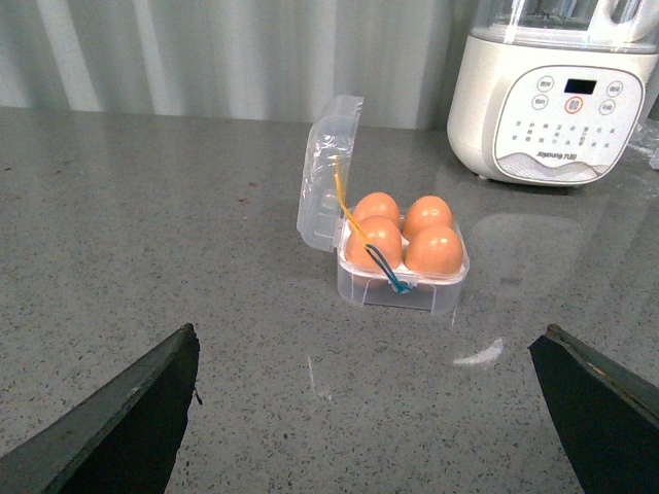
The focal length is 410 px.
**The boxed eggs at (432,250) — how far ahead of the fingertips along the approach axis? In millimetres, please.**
177 millimetres

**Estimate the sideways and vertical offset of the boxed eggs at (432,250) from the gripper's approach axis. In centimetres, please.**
right 6.6 centimetres / down 7.6 centimetres

